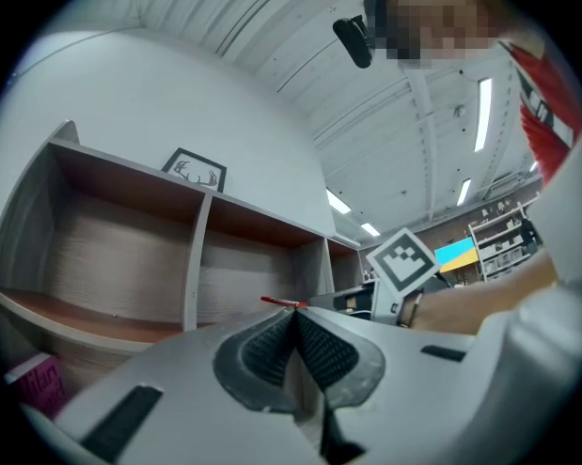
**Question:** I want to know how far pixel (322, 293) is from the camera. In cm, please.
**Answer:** around 35.0 cm

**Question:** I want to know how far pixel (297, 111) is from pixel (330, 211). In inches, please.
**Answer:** around 49.7 in

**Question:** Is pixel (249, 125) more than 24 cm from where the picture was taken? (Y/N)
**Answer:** Y

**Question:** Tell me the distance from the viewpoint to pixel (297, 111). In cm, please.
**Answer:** around 124.5 cm

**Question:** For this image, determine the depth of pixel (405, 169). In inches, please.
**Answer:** around 79.7 in

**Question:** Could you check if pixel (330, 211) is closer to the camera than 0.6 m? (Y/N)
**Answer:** N

